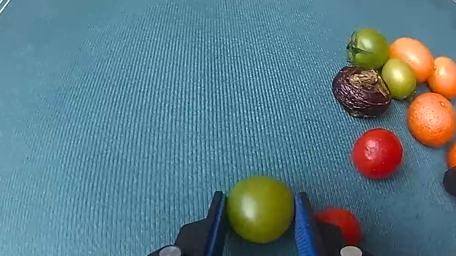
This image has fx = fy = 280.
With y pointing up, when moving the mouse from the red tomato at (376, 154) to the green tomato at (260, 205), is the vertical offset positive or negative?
Negative
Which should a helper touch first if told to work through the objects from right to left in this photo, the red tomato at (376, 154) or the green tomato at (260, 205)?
The red tomato
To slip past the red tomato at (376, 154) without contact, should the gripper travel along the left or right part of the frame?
Left
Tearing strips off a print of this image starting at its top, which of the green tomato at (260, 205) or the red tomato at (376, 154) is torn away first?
The red tomato
